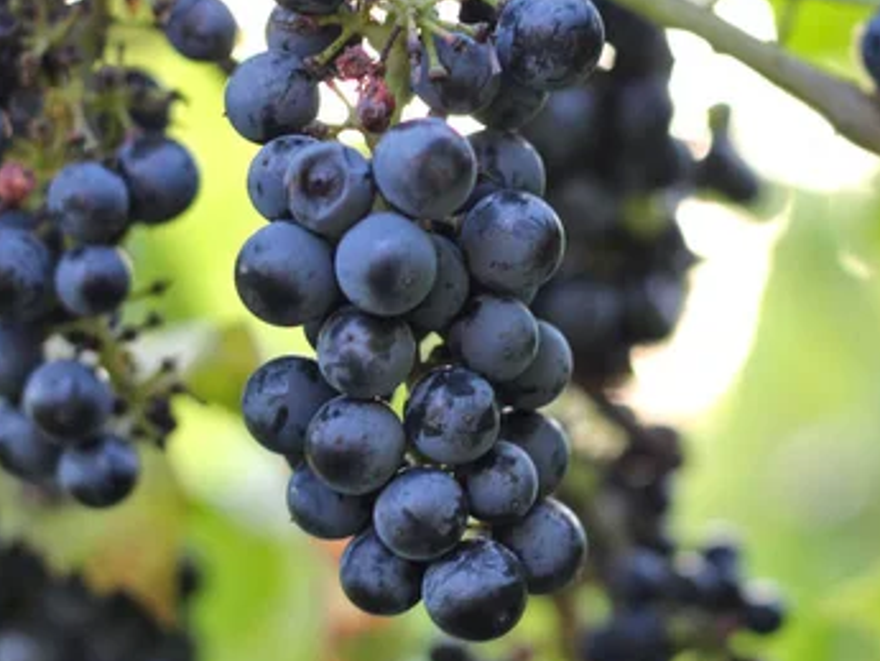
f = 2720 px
### Give the depth of the dark purple grape at (549,37) relative to the camera. A rough figure will do. Tell me briefly.
Approximately 35 cm.

